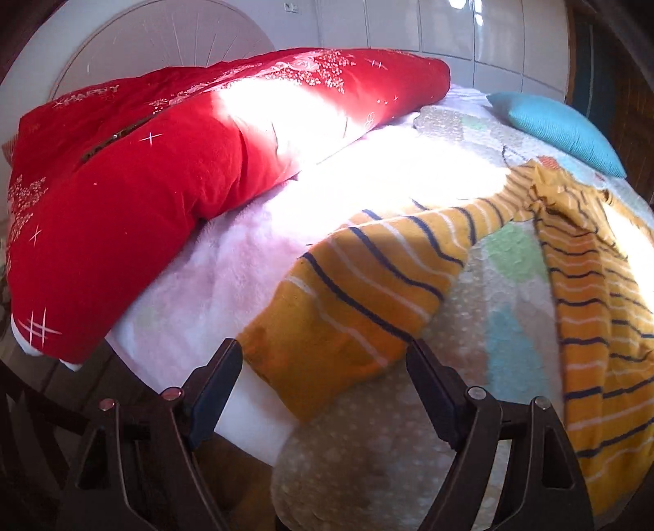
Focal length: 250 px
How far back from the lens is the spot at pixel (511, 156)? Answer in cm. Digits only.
33.6
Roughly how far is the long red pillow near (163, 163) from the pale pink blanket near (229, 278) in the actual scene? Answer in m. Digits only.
0.110
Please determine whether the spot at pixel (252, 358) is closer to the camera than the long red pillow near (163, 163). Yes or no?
yes
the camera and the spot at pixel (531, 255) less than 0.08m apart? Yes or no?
no
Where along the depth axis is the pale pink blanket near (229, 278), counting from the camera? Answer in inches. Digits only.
7.4
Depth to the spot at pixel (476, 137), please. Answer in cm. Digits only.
37.6
